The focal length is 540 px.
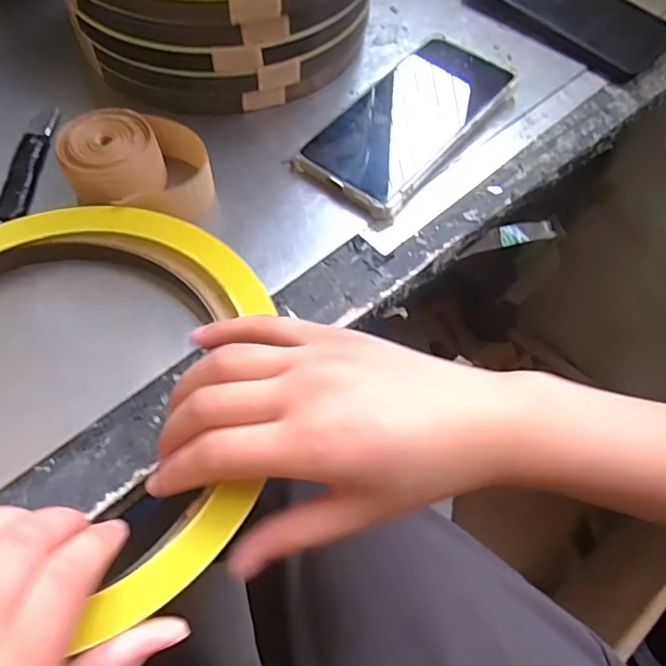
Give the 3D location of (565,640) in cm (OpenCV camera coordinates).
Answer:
(18.8, 24.8, 43.5)

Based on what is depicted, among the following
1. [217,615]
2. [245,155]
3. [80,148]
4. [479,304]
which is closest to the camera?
[80,148]

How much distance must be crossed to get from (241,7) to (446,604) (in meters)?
0.43

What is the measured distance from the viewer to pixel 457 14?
1.497ft

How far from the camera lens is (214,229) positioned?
333mm

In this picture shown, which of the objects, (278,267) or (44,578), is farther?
(278,267)

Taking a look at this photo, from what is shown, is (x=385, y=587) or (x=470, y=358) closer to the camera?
(x=385, y=587)

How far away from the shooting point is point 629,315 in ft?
3.07

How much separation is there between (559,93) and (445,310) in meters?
0.79

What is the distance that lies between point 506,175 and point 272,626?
1.397 feet

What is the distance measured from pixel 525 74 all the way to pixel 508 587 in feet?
1.36

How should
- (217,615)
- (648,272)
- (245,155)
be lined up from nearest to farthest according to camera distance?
1. (245,155)
2. (217,615)
3. (648,272)

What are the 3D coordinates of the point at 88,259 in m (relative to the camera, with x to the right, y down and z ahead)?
(-0.144, -0.043, 0.317)

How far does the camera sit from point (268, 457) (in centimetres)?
20.9

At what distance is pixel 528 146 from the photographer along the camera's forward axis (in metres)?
0.38

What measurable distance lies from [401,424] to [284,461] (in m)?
0.05

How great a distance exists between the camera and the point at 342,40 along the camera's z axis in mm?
386

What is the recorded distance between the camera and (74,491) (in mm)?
256

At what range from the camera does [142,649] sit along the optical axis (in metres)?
0.21

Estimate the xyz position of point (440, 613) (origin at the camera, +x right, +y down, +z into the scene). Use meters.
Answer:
(0.079, 0.206, 0.395)

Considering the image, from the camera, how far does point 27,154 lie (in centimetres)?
36.0

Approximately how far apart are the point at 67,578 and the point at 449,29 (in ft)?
1.53

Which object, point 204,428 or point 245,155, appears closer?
point 204,428
